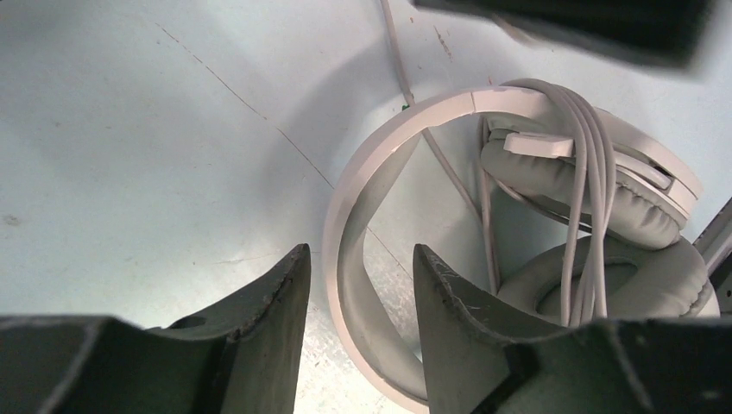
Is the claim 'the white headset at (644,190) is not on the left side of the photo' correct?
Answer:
Yes
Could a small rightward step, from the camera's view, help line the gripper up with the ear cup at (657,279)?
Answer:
Yes
